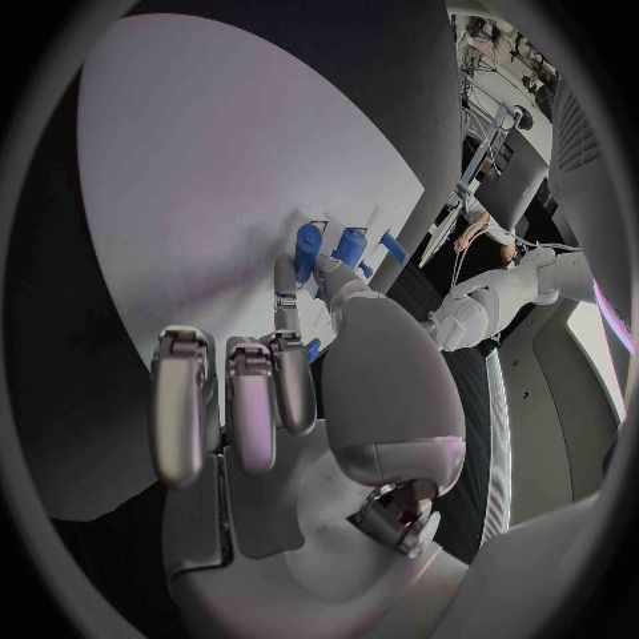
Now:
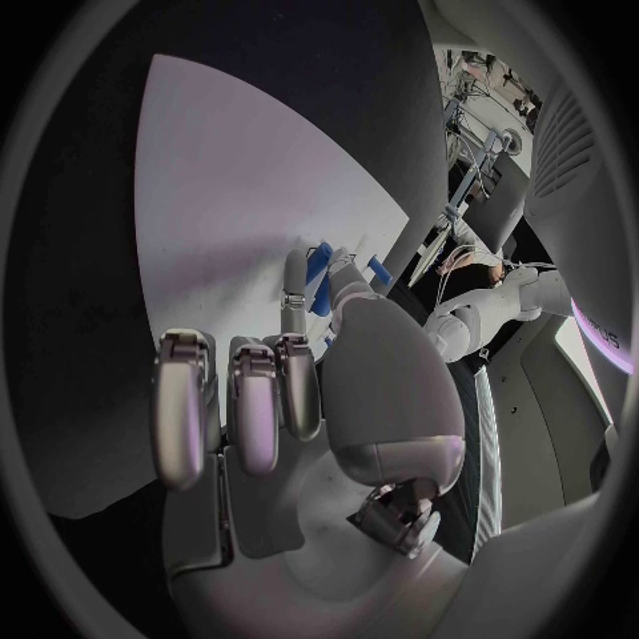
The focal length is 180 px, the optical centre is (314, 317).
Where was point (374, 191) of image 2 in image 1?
[388, 155]
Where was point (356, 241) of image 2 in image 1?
[367, 213]
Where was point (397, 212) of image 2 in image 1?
[412, 181]
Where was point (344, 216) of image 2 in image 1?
[354, 182]
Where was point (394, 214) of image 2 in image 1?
[409, 183]
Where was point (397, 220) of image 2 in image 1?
[412, 190]
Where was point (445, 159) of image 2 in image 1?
[459, 128]
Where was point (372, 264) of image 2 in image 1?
[385, 240]
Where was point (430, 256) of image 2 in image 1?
[441, 235]
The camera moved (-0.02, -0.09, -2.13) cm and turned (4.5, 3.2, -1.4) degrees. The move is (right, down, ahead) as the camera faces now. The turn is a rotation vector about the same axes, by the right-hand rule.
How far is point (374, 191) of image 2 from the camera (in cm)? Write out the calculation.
In image 1: (388, 155)
Lens distortion: too large to triangulate
Estimated depth ~ 17.2 cm
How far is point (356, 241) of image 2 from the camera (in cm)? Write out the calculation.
In image 1: (367, 213)
Lens distortion: too large to triangulate
Estimated depth ~ 21.3 cm
